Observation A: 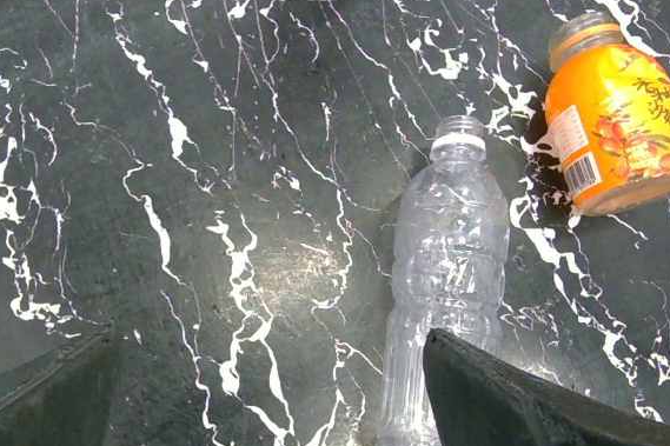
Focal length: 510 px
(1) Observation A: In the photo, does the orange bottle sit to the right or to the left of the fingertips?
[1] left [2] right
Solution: [2]
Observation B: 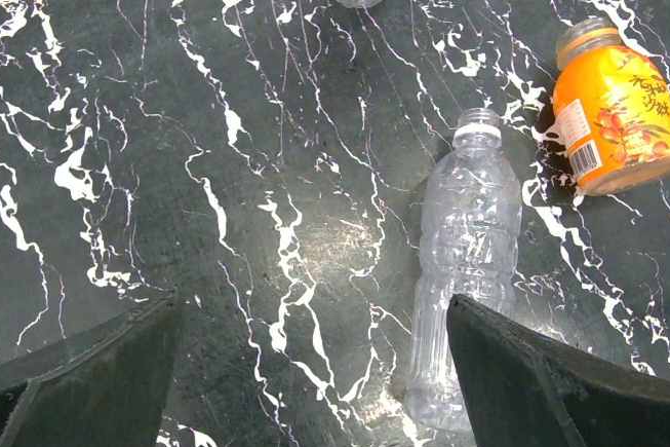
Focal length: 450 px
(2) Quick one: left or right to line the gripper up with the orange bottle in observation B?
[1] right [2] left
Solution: [1]
